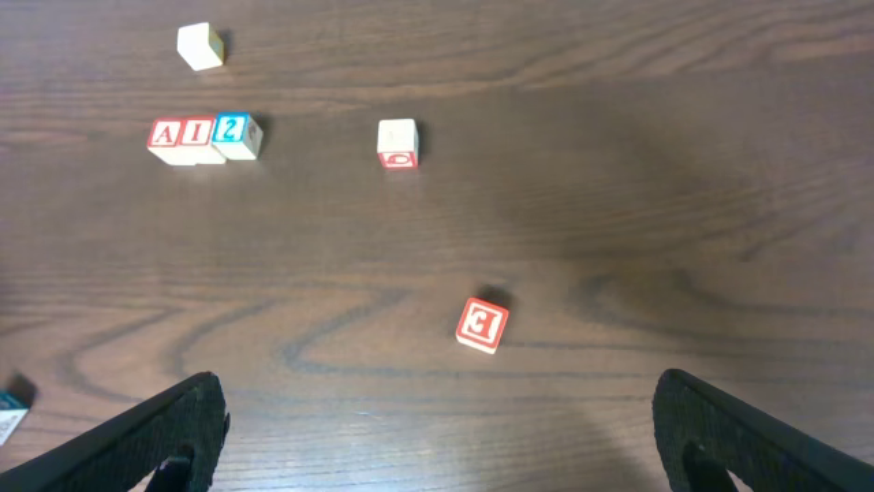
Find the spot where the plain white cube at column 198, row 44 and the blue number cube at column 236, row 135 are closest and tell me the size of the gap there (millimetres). 90
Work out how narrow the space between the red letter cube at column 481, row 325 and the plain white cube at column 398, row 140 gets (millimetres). 129
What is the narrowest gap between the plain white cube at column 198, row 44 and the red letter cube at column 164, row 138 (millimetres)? 79
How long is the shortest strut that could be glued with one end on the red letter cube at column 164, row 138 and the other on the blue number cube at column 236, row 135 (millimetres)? 32
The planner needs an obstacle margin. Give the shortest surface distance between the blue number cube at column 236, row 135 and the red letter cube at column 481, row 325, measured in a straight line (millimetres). 236
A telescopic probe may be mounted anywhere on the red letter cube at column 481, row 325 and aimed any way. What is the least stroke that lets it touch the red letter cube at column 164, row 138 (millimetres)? 285
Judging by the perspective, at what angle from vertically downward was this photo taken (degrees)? 19
